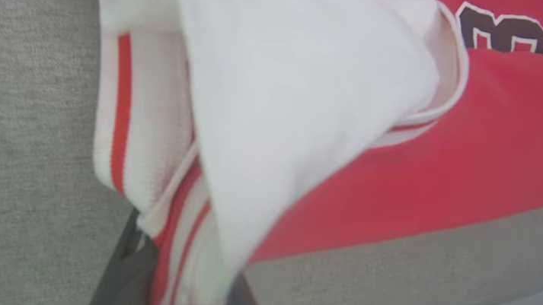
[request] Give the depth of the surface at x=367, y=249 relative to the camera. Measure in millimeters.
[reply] 213
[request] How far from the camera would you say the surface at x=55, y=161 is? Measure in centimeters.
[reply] 13.7
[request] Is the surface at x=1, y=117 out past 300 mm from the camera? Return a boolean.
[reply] false
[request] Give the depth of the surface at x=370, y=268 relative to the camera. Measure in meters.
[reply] 0.215
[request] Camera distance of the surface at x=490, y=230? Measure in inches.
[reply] 10.2
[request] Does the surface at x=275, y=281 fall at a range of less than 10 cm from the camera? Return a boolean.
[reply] false
